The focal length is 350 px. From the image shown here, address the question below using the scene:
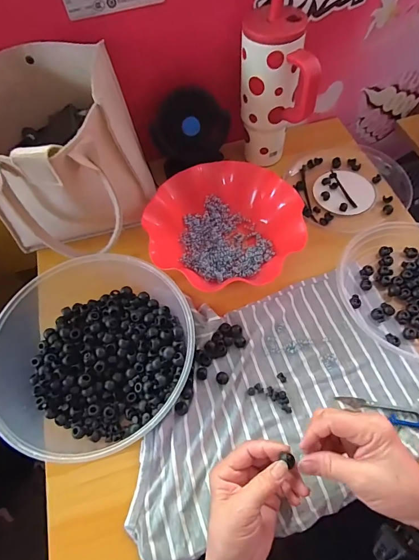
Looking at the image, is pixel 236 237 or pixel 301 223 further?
pixel 236 237

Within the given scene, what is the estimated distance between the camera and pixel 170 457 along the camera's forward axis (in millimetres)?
397

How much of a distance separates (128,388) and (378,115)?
0.719m

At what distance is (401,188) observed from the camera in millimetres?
582

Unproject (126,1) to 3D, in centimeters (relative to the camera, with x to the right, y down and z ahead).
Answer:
(-10.6, -35.7, 45.4)

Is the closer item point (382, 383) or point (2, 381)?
point (2, 381)

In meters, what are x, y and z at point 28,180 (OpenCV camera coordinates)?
(-0.210, -0.115, 0.405)

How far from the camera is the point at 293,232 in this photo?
491 millimetres

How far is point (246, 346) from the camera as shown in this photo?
17.86 inches

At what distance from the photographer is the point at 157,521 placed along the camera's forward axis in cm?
36.6

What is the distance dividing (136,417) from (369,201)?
0.484m

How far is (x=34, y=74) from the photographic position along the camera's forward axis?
1.600 feet

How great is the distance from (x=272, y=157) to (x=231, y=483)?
1.673ft

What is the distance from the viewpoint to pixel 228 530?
31.3 centimetres

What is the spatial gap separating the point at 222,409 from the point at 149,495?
0.124 meters

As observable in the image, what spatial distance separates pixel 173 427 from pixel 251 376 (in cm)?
11.4

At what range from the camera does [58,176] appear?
0.387m

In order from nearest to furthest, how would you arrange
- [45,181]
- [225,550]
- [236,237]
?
[225,550] < [45,181] < [236,237]

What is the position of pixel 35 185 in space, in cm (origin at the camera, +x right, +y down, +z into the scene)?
(-20.5, -11.2, 41.1)

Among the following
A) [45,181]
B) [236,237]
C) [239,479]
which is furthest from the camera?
[236,237]

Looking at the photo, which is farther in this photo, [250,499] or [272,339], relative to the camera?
[272,339]

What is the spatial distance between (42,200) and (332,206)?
43.0 centimetres

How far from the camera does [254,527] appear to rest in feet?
1.020
